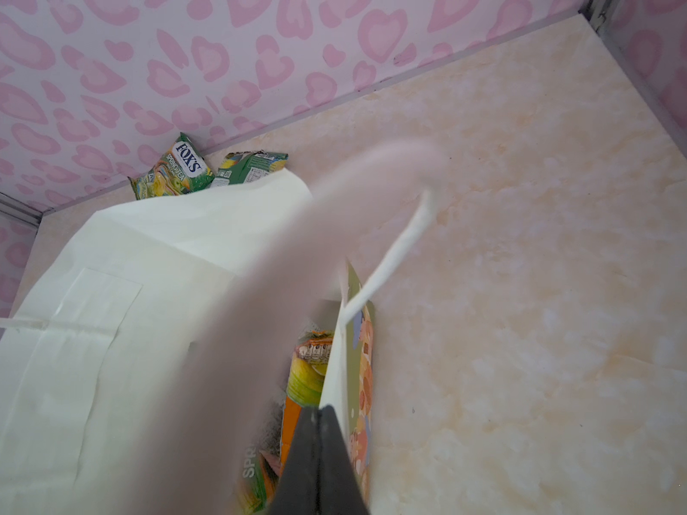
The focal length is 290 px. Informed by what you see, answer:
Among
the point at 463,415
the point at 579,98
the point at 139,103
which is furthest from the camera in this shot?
the point at 139,103

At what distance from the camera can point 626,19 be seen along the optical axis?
17.28 inches

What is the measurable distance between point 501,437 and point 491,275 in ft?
0.496

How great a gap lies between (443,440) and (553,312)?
0.542 feet

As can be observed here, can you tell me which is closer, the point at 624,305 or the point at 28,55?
the point at 624,305

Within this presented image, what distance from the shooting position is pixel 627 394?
11.08 inches

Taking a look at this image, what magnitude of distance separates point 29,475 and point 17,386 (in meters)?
0.046

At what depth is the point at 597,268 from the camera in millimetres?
321

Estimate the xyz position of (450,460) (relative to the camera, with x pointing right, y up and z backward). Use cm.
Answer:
(10.2, -18.5, -29.1)

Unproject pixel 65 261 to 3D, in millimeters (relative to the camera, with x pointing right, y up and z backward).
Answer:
(-166, -2, -155)

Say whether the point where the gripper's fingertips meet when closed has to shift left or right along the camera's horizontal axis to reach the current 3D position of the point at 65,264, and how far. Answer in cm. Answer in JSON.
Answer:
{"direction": "left", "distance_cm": 15.5}

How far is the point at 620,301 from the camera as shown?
0.307 meters

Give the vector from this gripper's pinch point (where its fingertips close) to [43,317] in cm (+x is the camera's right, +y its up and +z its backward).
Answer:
(-16.6, 1.8, -5.8)

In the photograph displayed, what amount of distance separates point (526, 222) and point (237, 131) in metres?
0.505

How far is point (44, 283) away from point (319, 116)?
1.453 ft

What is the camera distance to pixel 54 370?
154 mm

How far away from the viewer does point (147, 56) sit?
0.414 m

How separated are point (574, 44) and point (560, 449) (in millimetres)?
467

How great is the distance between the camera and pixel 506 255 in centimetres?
34.5

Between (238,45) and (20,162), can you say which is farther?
(20,162)

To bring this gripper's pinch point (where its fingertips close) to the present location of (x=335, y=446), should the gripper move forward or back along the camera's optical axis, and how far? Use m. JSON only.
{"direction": "back", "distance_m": 0.020}

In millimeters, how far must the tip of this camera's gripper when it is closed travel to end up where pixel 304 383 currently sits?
142

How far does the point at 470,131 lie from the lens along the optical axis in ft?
1.357

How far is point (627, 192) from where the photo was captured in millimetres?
340

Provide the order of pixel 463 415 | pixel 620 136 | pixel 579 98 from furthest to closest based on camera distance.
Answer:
pixel 579 98, pixel 620 136, pixel 463 415

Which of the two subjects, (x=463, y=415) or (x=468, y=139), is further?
(x=468, y=139)

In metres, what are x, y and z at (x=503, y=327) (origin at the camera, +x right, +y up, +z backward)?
(0.165, -0.069, -0.321)
